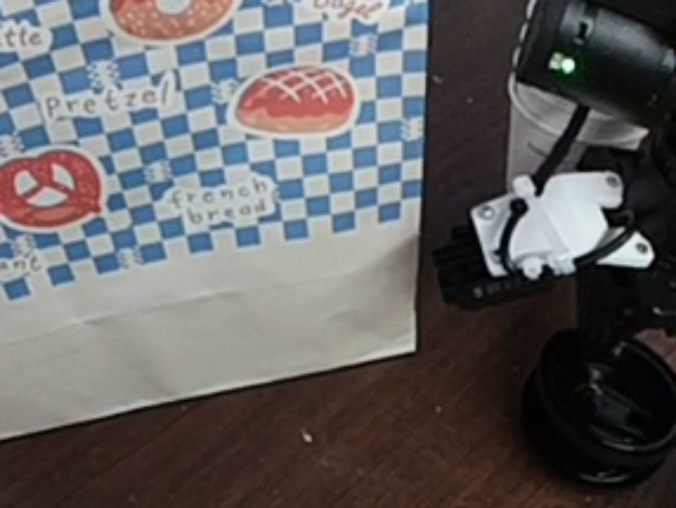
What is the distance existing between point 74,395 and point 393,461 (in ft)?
0.599

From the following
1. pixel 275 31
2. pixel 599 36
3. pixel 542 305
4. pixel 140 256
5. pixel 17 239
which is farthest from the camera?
pixel 542 305

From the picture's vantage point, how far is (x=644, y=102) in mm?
280

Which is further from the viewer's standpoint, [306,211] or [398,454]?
[398,454]

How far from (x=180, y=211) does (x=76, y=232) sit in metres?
0.050

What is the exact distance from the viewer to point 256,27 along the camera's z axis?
30.6cm

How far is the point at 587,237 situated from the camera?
336 millimetres

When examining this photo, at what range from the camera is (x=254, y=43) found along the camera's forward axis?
31.3cm

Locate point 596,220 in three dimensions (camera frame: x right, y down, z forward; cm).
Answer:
(11.4, -1.7, 34.1)

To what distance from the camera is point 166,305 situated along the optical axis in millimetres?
402

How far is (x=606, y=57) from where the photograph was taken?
0.895 ft

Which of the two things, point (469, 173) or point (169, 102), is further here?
point (469, 173)

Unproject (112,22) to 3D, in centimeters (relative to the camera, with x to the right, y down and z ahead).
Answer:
(-8.4, -8.8, 28.4)

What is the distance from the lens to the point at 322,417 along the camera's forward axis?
0.442 meters

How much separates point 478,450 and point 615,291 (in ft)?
0.422

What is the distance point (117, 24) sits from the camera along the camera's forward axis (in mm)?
285

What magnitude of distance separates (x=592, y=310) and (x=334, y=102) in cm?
16.1

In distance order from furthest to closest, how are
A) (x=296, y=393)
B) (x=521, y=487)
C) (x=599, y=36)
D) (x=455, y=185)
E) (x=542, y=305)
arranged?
(x=455, y=185), (x=542, y=305), (x=296, y=393), (x=521, y=487), (x=599, y=36)

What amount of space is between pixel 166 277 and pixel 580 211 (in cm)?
20.0

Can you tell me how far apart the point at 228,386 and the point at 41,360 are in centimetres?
10.9

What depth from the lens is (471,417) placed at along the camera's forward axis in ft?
1.444

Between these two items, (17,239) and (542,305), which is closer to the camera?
(17,239)

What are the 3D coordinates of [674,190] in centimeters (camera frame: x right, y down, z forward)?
(13.9, -3.0, 31.2)
